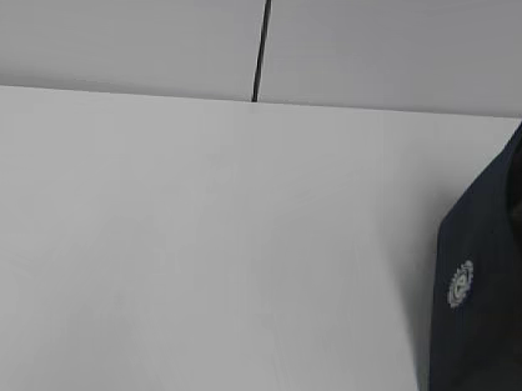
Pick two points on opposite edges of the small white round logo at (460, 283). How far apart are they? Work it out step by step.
True size ≈ 3.0 cm
Edges: (452, 308), (468, 260)
Size in pixels = √((468 − 452)² + (308 − 260)²) = 51 px
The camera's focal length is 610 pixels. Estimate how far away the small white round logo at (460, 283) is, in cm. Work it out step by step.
Depth = focal length × true size / size in pixels = 610 × 3.0 / 51 = 35.9 cm
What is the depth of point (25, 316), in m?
0.395
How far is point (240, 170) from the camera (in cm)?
51.9
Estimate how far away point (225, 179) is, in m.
0.509
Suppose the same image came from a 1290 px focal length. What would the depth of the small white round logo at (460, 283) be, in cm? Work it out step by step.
Depth = focal length × true size / size in pixels = 1290 × 3.0 / 51 = 75.9 cm
